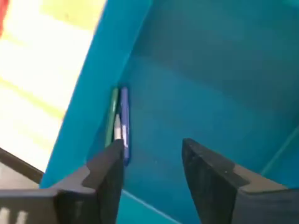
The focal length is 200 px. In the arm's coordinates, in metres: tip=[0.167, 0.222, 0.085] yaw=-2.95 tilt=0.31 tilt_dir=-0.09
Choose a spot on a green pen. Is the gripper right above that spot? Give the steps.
Green pen: at (112, 115)
Going straight down, the gripper lands at: (176, 106)
Gap right in the picture ≈ -0.065 m
Gap up in the picture ≈ -0.013 m
Picture right, in the arm's axes = (cos(yaw), sin(yaw)) = (cos(-2.95), sin(-2.95)) = (-0.982, -0.190)
Picture up, in the arm's axes = (-sin(yaw), cos(yaw)) = (0.190, -0.982)
Move = gap right × picture right + gap up × picture up = -0.065 × (-0.982, -0.190) + (-0.013) × (0.190, -0.982) = (0.061, 0.025) m
Goal = tip + move = (0.167, 0.222) + (0.061, 0.025) = (0.228, 0.247) m
Length of the move = √(0.061² + 0.025²) = 0.066 m
Lined up (within 0.02 m)? 0.066 ≥ 0.02, so no
